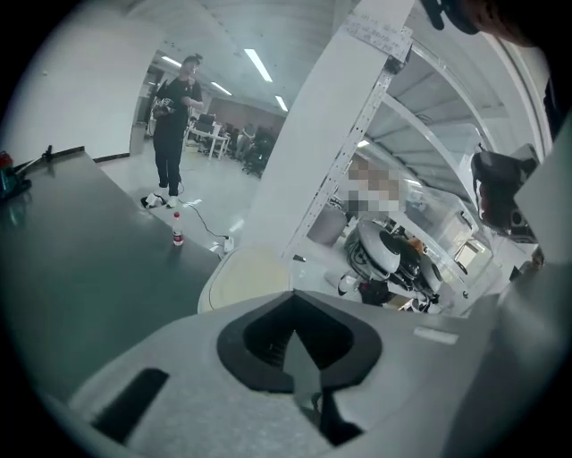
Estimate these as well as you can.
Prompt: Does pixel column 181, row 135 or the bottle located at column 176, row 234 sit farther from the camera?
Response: The more distant is pixel column 181, row 135.

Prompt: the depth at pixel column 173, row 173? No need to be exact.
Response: The camera is 1.2m from pixel column 173, row 173.

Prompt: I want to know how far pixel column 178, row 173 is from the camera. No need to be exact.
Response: Roughly 1.3m.

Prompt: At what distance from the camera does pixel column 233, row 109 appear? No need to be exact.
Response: 3.3m or so.

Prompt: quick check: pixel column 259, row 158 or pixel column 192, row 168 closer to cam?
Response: The nearer one is pixel column 192, row 168.

